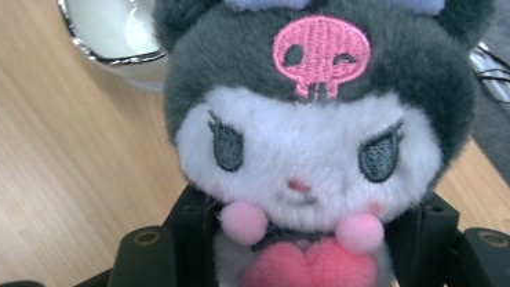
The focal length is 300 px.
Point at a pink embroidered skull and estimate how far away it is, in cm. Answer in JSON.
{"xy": [320, 44], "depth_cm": 6.2}
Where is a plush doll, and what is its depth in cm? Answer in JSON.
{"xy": [319, 93], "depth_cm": 6.4}
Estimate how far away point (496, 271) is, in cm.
5.7
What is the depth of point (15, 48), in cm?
30.3
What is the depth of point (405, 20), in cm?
6.2
